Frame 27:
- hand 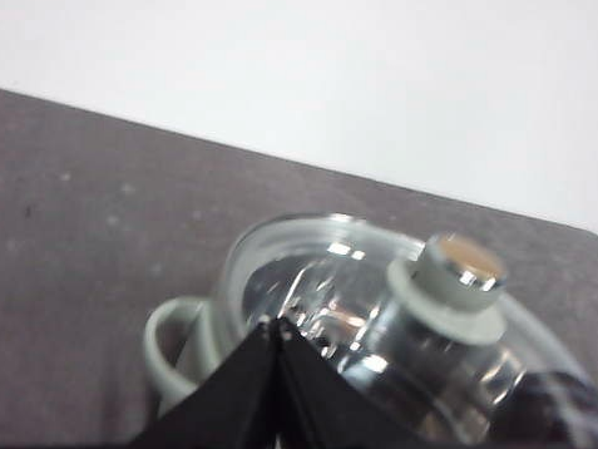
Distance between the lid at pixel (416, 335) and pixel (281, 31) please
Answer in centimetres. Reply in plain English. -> That's roughly 56.8 centimetres.
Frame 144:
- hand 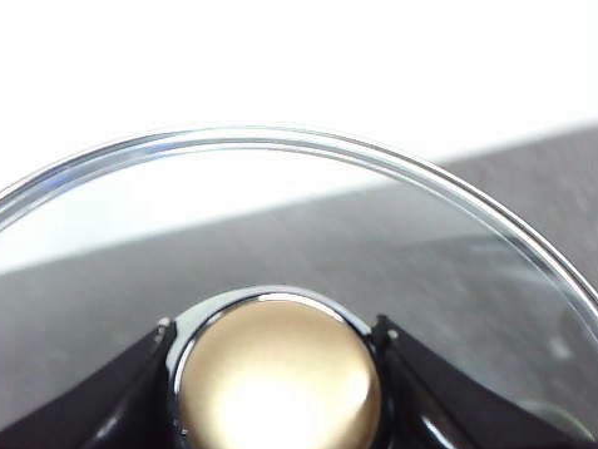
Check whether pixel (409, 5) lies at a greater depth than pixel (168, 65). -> Yes.
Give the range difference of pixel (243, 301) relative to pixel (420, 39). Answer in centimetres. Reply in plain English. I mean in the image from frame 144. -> That's about -74.0 centimetres.
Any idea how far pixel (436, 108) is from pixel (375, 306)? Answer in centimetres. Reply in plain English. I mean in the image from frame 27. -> Straight line: 60.2 centimetres.
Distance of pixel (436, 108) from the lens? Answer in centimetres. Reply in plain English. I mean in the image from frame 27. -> It's roughly 91.4 centimetres from the lens.
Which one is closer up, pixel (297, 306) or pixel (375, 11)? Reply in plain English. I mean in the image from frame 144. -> It looks like pixel (297, 306) is nearer.
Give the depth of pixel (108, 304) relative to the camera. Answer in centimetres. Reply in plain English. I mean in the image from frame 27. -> I'd estimate 45.3 centimetres.
